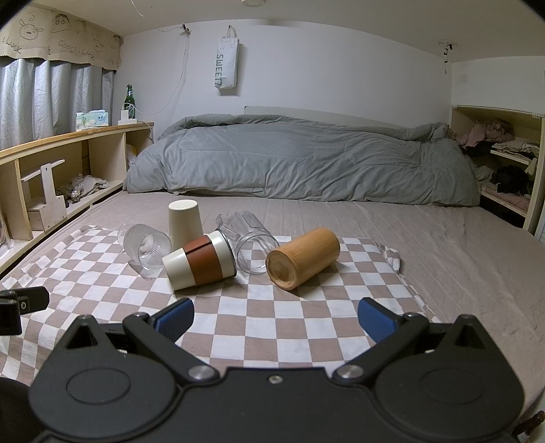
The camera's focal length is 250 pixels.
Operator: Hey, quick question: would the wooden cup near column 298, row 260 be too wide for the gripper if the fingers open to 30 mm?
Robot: yes
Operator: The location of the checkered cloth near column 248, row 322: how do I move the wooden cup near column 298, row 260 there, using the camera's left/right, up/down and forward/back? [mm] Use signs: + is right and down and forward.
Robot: -67, 77, -46
